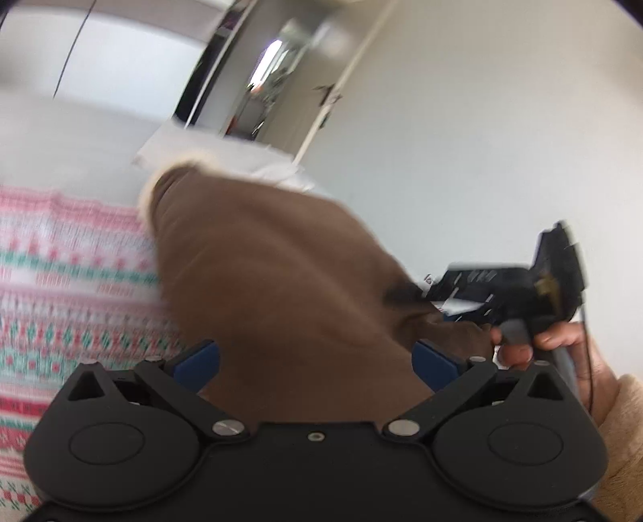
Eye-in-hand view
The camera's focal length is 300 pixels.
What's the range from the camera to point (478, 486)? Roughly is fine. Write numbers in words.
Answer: four centimetres
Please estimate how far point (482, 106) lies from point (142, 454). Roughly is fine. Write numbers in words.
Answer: one hundred sixty-eight centimetres
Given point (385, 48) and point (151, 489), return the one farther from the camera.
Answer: point (385, 48)
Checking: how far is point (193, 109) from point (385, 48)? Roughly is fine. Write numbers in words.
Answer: one hundred thirty-four centimetres
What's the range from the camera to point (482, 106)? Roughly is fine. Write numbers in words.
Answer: one hundred eighteen centimetres
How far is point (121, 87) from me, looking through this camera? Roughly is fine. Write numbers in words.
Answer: one hundred twenty-three centimetres
